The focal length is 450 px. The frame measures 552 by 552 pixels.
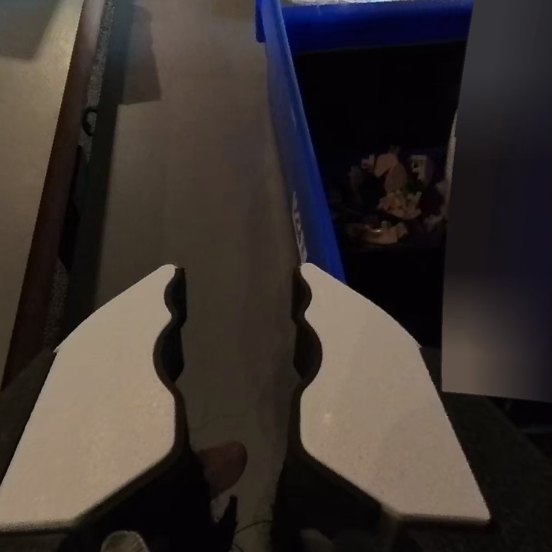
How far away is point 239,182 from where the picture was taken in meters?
0.28

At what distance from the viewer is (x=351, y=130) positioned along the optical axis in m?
0.29

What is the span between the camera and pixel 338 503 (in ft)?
0.22

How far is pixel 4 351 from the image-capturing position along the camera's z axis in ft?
0.58

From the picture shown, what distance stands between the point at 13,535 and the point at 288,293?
20.2 centimetres

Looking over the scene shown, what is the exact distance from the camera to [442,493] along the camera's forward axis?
6.6 cm

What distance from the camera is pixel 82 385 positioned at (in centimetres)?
8.1

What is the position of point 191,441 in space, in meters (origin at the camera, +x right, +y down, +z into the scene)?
(-0.042, 0.080, 0.208)

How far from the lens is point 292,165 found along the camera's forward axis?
0.691ft

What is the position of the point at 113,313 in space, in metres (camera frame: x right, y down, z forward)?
(-0.039, 0.009, 0.102)

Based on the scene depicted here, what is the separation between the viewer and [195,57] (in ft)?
1.10

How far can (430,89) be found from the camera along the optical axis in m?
0.27

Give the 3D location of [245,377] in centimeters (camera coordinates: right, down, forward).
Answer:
(-1.7, 5.3, 22.6)
